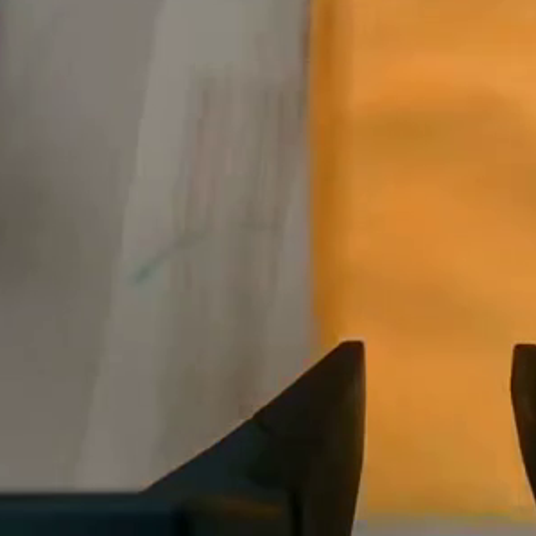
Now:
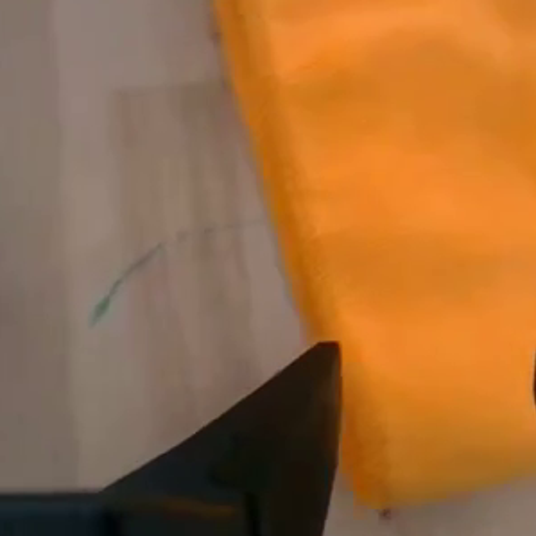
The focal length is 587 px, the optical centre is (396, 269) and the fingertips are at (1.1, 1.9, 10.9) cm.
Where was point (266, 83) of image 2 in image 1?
[338, 107]
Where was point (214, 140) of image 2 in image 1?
[278, 142]
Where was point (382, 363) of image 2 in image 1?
[376, 385]
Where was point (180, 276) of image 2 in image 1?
[218, 262]
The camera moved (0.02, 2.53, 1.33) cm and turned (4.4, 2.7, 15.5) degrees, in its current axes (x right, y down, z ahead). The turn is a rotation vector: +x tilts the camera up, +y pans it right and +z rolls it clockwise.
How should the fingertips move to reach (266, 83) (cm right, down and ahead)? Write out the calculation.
In image 1: (338, 107)
Lens distortion: small
Without the rotation = (338, 107) rotated by (-4.4, -2.7, -15.5) degrees = (277, 178)
Parallax in y = 178 - 83 = 95 px
Pixels from centre = 178 - 269 = -91 px
Depth = (focal length * move down - pixels from centre * move ahead) / parallax = (587 * 2.53 - (-91) * 1.33) / 95 = (1485.11 - (-121.03)) / 95 = 1606.14 / 95 = 16.9 cm
Right of the camera = (x - centre x) * depth / focal length = (266 - 396) * 16.9 / 587 = -3.7 cm
Down from the camera = (y - centre y) * depth / focal length = (83 - 269) * 16.9 / 587 = -5.4 cm
Offset = (right, down, depth) - fingertips = (-3.7, -5.4, 16.9) - (1.1, 1.9, 10.9) = (-4.8, -7.3, 6.0) cm
Would the fingertips close on that exact spot? no
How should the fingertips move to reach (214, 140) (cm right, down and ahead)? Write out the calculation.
In image 1: (278, 142)
Lens distortion: small
Without the rotation = (278, 142) rotated by (-4.4, -2.7, -15.5) degrees = (227, 226)
Parallax in y = 226 - 140 = 86 px
Pixels from centre = 226 - 269 = -43 px
Depth = (focal length * move down - pixels from centre * move ahead) / parallax = (587 * 2.53 - (-43) * 1.33) / 86 = (1485.11 - (-57.19)) / 86 = 1542.3 / 86 = 17.9 cm
Right of the camera = (x - centre x) * depth / focal length = (214 - 396) * 17.9 / 587 = -5.5 cm
Down from the camera = (y - centre y) * depth / focal length = (140 - 269) * 17.9 / 587 = -3.9 cm
Offset = (right, down, depth) - fingertips = (-5.5, -3.9, 17.9) - (1.1, 1.9, 10.9) = (-6.6, -5.8, 7.0) cm
Would the fingertips close on that exact spot? no
